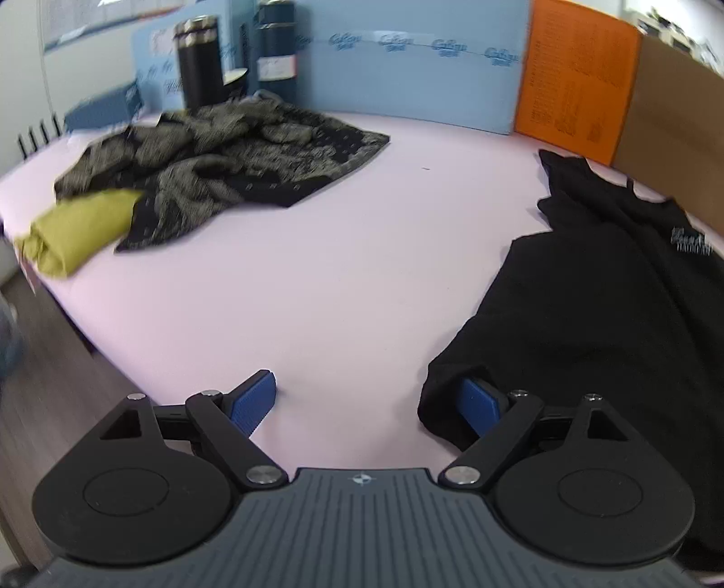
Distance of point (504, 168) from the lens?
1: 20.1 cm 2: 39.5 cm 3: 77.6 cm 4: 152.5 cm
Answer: 2
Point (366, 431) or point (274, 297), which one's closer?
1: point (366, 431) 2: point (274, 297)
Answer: 1
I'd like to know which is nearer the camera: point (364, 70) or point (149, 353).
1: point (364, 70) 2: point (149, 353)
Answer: 2
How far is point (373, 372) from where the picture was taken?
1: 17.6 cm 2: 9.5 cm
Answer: 1
